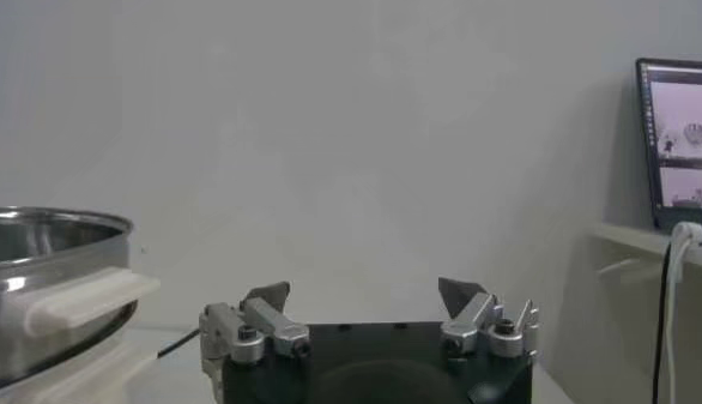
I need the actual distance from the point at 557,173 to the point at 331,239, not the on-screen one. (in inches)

About 14.5 in, straight-line.

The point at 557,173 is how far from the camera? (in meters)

0.608 m from the camera.

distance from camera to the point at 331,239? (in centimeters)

Its depth is about 63.4 cm.

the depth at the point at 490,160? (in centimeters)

Its depth is about 61.0 cm.

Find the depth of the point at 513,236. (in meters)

0.622 m or so.

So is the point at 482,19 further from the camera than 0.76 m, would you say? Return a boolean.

False

